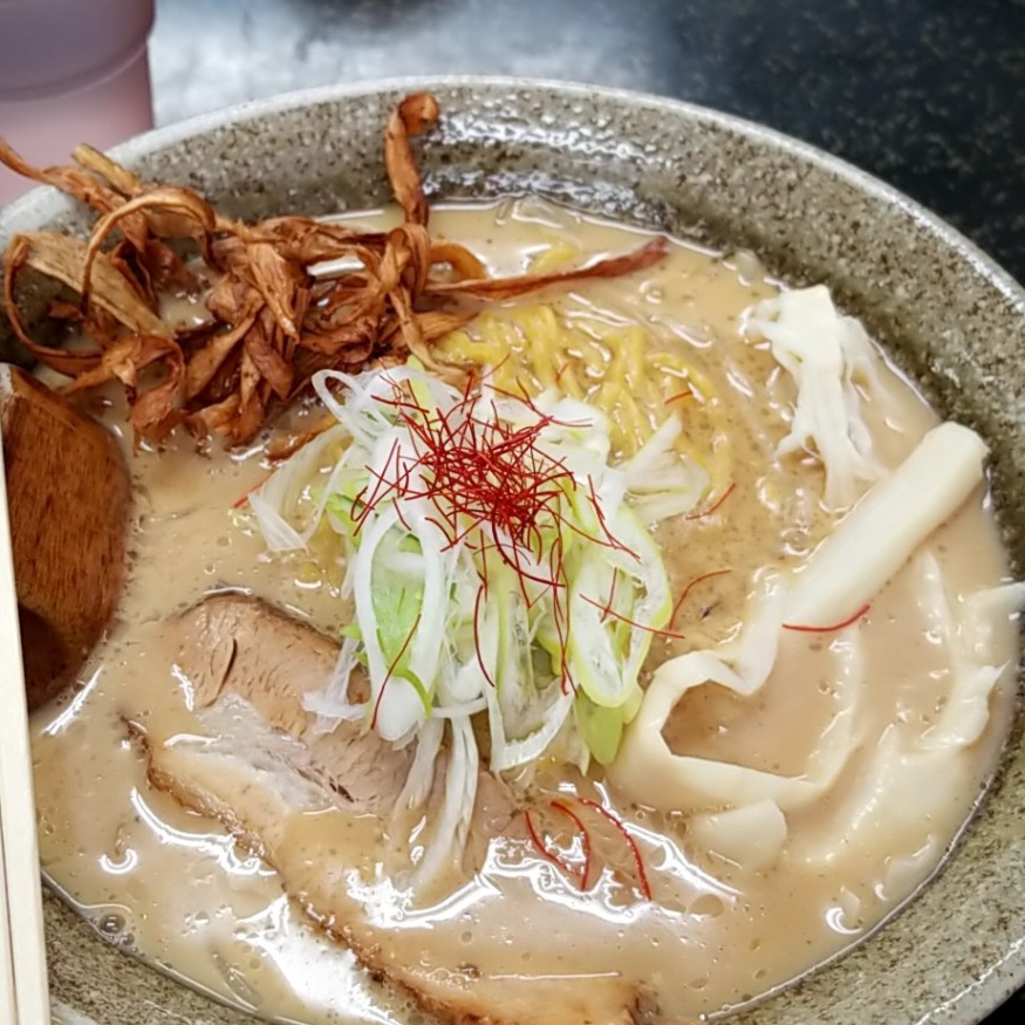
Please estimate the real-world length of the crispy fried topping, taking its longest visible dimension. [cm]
12.0 cm
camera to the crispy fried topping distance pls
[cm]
35.3 cm
